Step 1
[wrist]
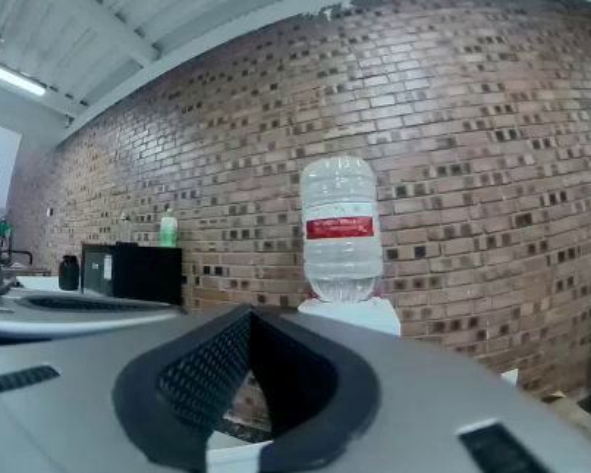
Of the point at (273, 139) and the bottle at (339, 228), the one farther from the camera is the point at (273, 139).
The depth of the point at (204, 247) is 42.8 in.
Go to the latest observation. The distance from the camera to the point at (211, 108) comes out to 43.4 in.
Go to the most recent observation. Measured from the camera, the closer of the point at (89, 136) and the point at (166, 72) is the point at (166, 72).
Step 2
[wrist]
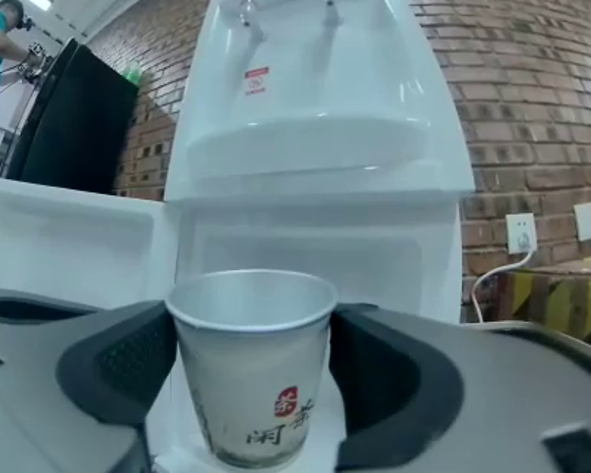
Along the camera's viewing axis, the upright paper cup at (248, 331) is 2.5 in out.
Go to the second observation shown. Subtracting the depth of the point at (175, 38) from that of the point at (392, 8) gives -21.7 in.
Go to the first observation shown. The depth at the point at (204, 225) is 43.0 in.
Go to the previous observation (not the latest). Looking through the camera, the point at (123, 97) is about 54.6 in away.
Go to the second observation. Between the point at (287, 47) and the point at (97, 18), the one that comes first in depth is the point at (287, 47).
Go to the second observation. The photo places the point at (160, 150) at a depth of 26.4 in.
